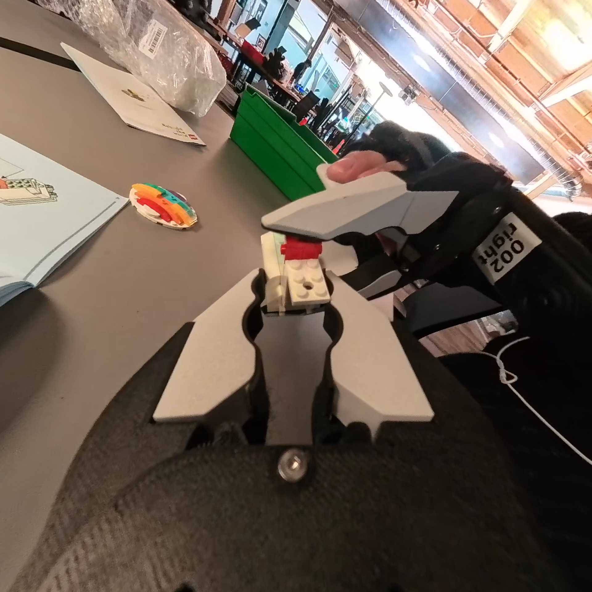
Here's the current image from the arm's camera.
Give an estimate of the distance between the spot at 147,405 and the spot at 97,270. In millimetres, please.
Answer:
155 mm.
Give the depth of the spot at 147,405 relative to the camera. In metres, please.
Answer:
0.065 m.
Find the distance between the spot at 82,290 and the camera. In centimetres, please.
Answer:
16.0 cm.
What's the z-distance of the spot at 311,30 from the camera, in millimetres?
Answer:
4884 mm.
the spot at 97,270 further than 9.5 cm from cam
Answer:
Yes.
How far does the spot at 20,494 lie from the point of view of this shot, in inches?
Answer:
3.9 in.
